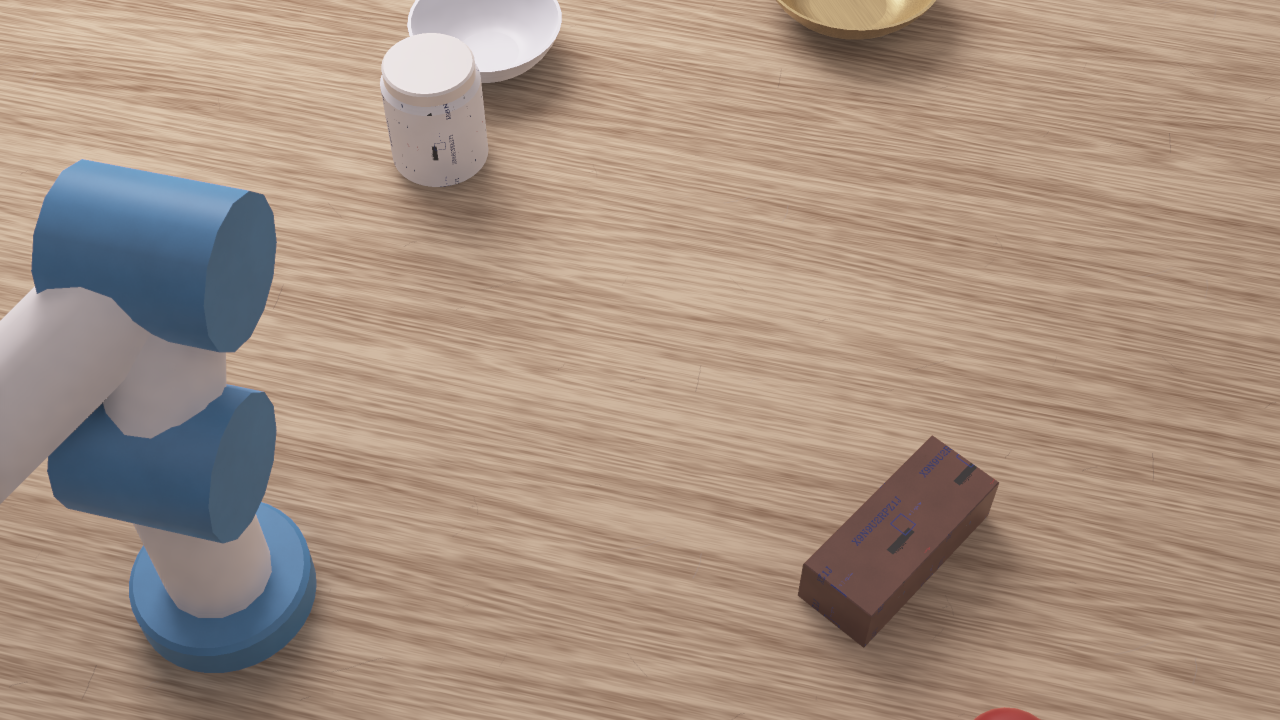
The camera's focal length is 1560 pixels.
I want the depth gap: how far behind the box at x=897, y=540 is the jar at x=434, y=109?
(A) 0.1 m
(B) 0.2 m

(B)

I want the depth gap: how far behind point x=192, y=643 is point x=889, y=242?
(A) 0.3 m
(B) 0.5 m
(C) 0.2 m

(A)

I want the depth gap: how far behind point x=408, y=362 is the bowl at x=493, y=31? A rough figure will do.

0.2 m

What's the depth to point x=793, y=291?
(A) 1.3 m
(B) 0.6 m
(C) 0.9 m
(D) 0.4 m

(A)

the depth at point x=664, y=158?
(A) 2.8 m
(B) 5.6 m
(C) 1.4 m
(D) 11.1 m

(C)

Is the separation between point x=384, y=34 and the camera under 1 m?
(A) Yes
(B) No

(B)

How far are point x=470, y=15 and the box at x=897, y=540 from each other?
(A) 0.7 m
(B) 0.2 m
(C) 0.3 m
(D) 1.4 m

(A)

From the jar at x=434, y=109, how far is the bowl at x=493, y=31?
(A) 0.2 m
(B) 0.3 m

(A)

